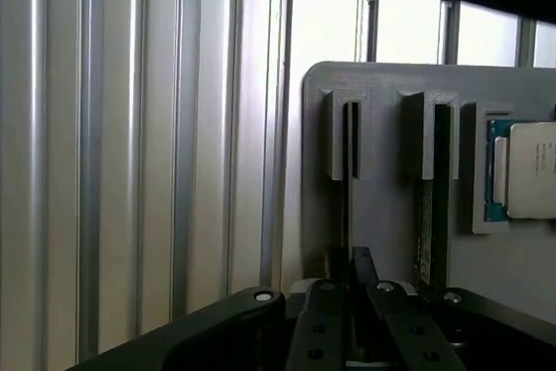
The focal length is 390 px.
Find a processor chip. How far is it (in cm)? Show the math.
Position in the image: (541, 162)
Edge pixels: (541, 218), (542, 122)
Apparent span = sqrt((542 - 541)**2 + (218 - 122)**2) = 96 px
Physical span ~ 4.2 cm
Depth = focal length * physical span / apparent span = 390 * 4.2 / 96 = 17.1 cm
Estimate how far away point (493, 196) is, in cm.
17.0
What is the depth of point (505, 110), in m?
0.170
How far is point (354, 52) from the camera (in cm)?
18.1
